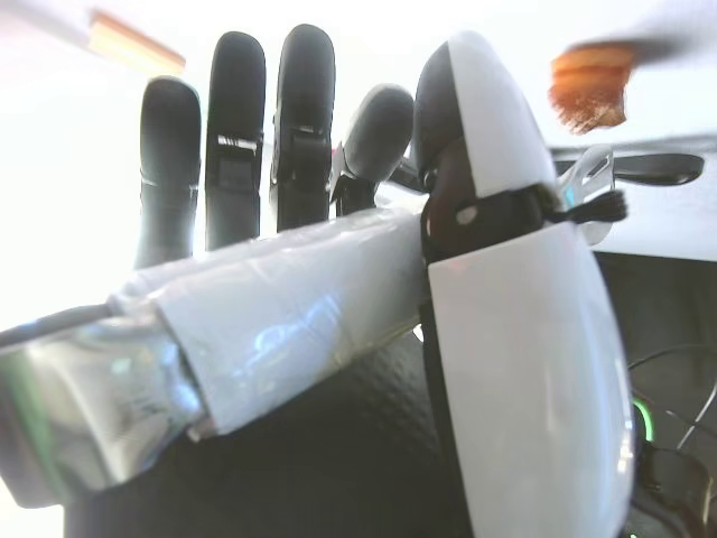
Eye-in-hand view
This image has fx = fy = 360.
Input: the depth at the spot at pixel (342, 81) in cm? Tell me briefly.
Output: Roughly 25.8 cm.
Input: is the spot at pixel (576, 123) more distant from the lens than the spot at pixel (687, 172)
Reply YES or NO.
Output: NO
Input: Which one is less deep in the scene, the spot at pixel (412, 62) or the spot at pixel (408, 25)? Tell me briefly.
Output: Pretty sure it's the spot at pixel (408, 25).
